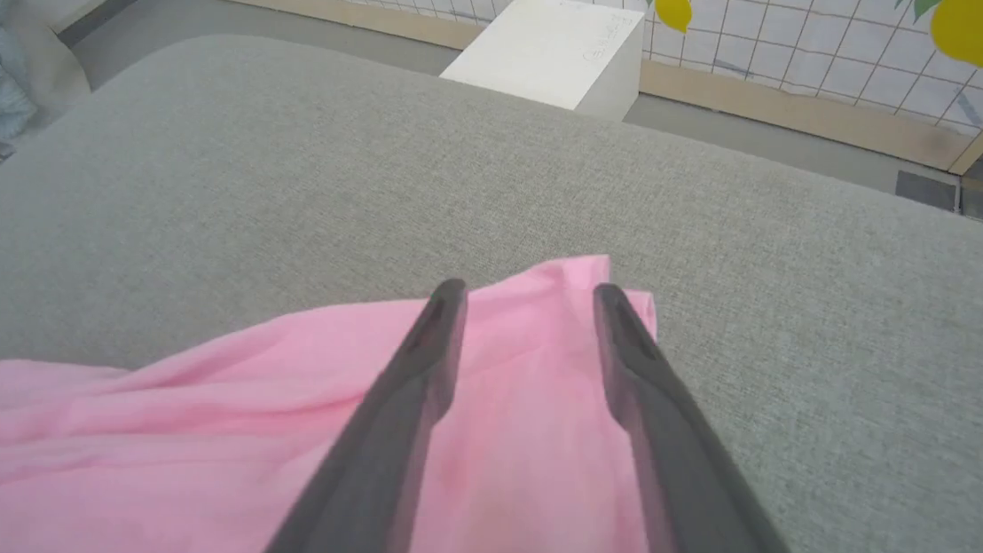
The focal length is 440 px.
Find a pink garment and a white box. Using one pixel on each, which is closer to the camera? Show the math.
Pink garment: pixel (131, 472), depth ≈ 13.4 cm
White box: pixel (553, 55), depth ≈ 58.6 cm
Depths: 13.4 < 58.6
Answer: pink garment
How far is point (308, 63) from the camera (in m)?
0.291
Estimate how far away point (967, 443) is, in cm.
11.2
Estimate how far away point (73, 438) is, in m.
0.141
